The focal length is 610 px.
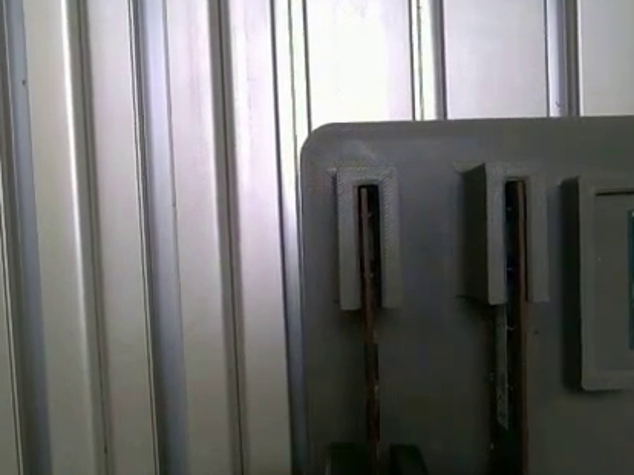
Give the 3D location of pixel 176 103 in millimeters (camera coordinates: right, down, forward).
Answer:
(-39, -38, 175)

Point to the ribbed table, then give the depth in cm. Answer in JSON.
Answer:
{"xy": [72, 209], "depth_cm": 17.4}

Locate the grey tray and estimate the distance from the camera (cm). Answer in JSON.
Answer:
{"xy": [437, 379], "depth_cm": 16.5}

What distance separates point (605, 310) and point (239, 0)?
13.2 cm

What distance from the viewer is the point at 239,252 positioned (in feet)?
0.571

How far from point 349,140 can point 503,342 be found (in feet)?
0.222

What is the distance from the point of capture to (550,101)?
0.174 m

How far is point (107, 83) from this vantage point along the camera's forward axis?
0.573 ft

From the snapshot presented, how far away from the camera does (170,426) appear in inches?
6.85

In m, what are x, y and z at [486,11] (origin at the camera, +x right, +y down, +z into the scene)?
(0.048, -0.064, 0.175)

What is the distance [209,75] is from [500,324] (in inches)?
4.16

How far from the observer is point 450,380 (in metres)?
0.165

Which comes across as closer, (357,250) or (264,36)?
(357,250)

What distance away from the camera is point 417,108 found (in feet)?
0.571

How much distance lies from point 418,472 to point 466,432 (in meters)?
0.038

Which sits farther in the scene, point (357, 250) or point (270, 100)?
point (270, 100)

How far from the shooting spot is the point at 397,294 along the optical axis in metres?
0.146

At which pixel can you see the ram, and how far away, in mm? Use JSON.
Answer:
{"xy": [369, 363], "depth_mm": 161}

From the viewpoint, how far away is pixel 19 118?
0.175 meters
